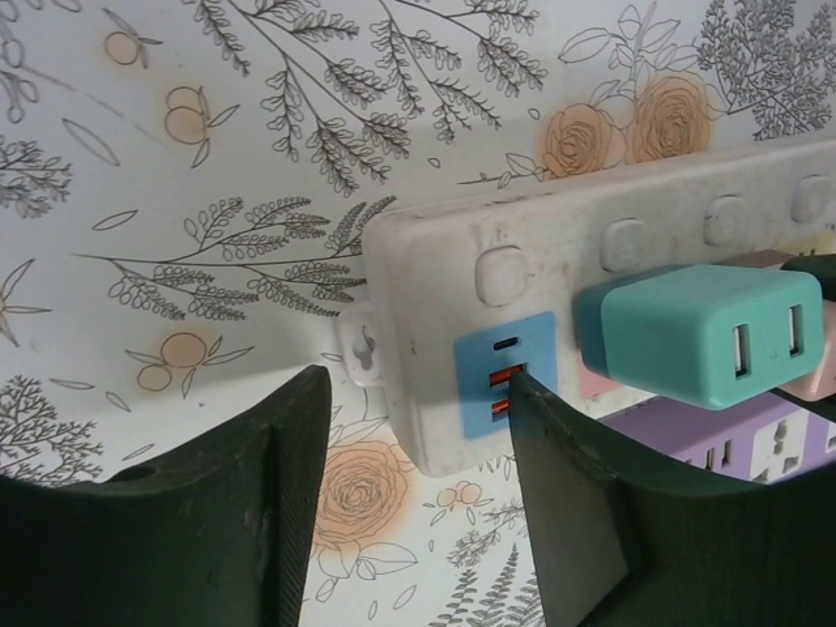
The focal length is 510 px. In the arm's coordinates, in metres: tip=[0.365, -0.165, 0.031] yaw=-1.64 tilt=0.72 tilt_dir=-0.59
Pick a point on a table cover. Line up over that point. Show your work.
Table cover: at (196, 170)
Spot straight below the gripper: (417, 379)
Gap right in the picture ≈ -0.054 m
Gap up in the picture ≈ 0.059 m
Picture right, in the arm's axes = (cos(yaw), sin(yaw)) = (cos(-1.64), sin(-1.64)) = (-0.069, -0.998)
Picture up, in the arm's axes = (-sin(yaw), cos(yaw)) = (0.998, -0.069)
Move = gap right × picture right + gap up × picture up = -0.054 × (-0.069, -0.998) + 0.059 × (0.998, -0.069) = (0.063, 0.050) m
New position = tip + move = (0.365, -0.165) + (0.063, 0.050) = (0.428, -0.115) m
Distance to move = √(0.063² + 0.050²) = 0.080 m
Lined up to begin with (within 0.02 m)? 0.080 ≥ 0.02, so no
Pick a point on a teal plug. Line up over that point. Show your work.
Teal plug: at (692, 333)
Spot straight below the gripper: (417, 379)
Gap right in the picture ≈ 0.046 m
Gap up in the picture ≈ 0.022 m
Picture right, in the arm's axes = (cos(yaw), sin(yaw)) = (cos(-1.64), sin(-1.64)) = (-0.069, -0.998)
Picture up, in the arm's axes = (-sin(yaw), cos(yaw)) = (0.998, -0.069)
Move = gap right × picture right + gap up × picture up = 0.046 × (-0.069, -0.998) + 0.022 × (0.998, -0.069) = (0.019, -0.047) m
New position = tip + move = (0.365, -0.165) + (0.019, -0.047) = (0.384, -0.212) m
Distance to move = √(0.019² + (-0.047)²) = 0.051 m
Lined up to begin with (within 0.02 m)? 0.051 ≥ 0.02, so no
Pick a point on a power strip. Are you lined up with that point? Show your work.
Power strip: at (444, 274)
Spot straight below the gripper: (417, 379)
Gap right in the picture ≈ 0.004 m
Gap up in the picture ≈ 0.032 m
Picture right, in the arm's axes = (cos(yaw), sin(yaw)) = (cos(-1.64), sin(-1.64)) = (-0.069, -0.998)
Picture up, in the arm's axes = (-sin(yaw), cos(yaw)) = (0.998, -0.069)
Move = gap right × picture right + gap up × picture up = 0.004 × (-0.069, -0.998) + 0.032 × (0.998, -0.069) = (0.032, -0.006) m
New position = tip + move = (0.365, -0.165) + (0.032, -0.006) = (0.397, -0.171) m
Distance to move = √(0.032² + (-0.006)²) = 0.033 m
Lined up (within 0.02 m)? 0.033 ≥ 0.02, so no
